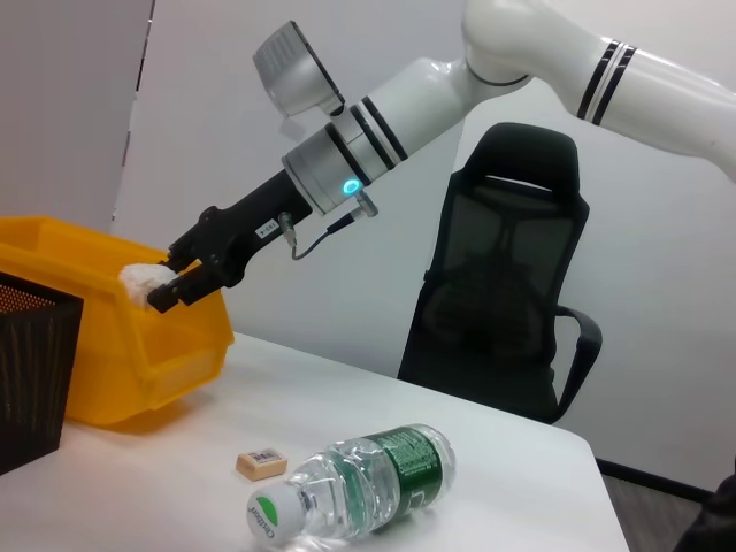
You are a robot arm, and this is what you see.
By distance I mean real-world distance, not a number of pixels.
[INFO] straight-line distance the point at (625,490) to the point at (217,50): 7.7 ft
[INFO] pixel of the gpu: not in view
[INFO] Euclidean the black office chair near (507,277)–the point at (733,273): 2.7 ft
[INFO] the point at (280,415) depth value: 2.1 ft
